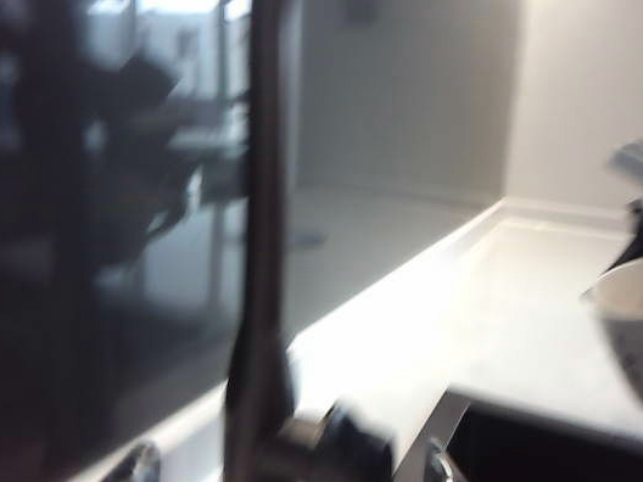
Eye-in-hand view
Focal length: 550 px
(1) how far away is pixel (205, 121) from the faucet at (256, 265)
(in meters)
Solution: about 0.113 m
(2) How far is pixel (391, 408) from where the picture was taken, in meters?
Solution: about 0.488 m
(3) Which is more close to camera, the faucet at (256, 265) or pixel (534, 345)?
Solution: the faucet at (256, 265)
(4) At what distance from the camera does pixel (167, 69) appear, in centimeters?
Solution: about 30.8 cm
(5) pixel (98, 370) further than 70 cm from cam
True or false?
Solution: false
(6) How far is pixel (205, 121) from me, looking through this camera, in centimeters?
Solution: about 34.3 cm
